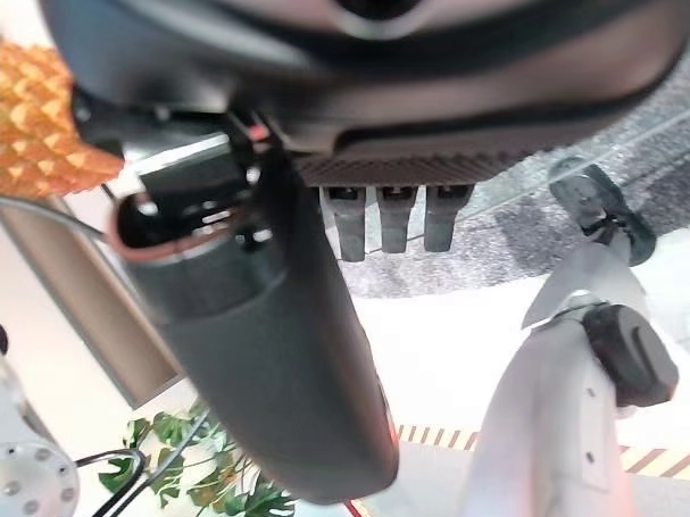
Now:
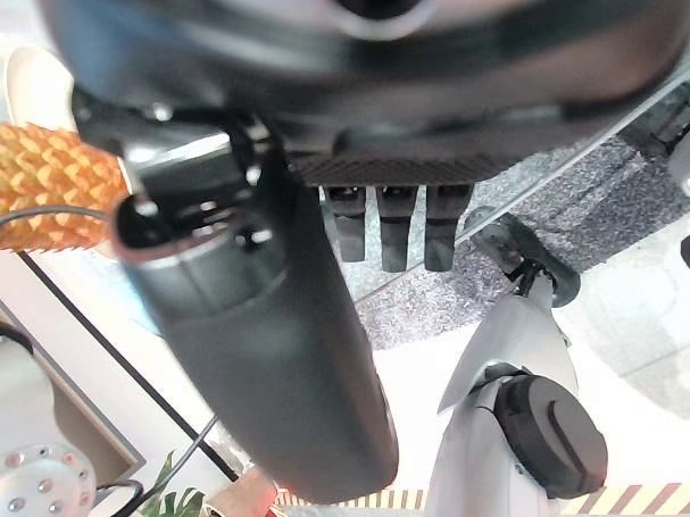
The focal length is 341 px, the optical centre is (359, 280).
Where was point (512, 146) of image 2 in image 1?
on the gripper
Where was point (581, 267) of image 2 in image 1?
[661, 230]
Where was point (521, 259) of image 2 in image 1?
[602, 214]
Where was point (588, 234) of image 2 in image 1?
[676, 197]
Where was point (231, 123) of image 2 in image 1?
on the gripper
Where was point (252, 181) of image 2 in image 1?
on the gripper
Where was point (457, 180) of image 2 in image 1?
on the gripper
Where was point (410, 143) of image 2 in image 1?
on the gripper
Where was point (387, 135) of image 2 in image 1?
moved
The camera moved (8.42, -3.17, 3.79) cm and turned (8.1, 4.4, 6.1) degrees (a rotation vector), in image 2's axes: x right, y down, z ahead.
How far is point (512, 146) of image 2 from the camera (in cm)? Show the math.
Match in image 1: it moves with the camera, so can't triangulate
Depth: about 6.1 cm
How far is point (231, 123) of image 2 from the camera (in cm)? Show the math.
Match in image 1: it moves with the camera, so can't triangulate
Depth: about 5.6 cm
